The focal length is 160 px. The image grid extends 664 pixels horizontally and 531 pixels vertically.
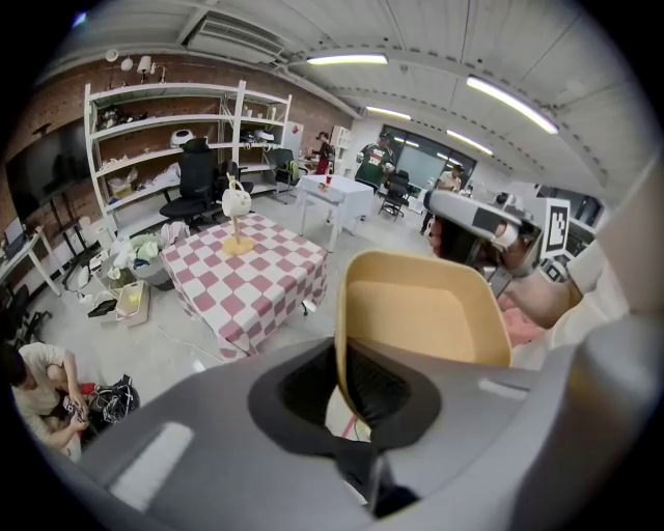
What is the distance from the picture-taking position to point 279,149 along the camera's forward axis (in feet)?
7.94

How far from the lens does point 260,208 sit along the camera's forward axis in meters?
2.56

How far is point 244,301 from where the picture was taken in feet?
1.65

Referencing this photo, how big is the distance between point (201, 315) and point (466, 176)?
6.93 metres

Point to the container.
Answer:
[421,322]

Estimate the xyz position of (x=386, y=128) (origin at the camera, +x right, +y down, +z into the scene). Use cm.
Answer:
(188.0, -503.3, 451.5)

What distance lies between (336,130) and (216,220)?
4.72m

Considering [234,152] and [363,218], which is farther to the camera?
[363,218]

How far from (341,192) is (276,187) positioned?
2257 mm

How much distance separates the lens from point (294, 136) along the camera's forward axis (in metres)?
2.59

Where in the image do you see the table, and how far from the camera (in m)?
(244, 279), 0.574 m

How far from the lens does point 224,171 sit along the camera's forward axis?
5.496ft

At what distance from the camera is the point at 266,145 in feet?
7.31

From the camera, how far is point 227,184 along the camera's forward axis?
5.294ft

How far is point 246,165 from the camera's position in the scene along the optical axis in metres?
2.49

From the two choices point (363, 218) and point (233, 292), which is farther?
point (363, 218)

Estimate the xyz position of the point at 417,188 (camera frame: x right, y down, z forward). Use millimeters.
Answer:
(3061, -2844, 5095)

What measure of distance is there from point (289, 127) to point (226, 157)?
4.339 feet

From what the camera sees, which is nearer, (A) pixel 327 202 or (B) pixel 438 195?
(B) pixel 438 195
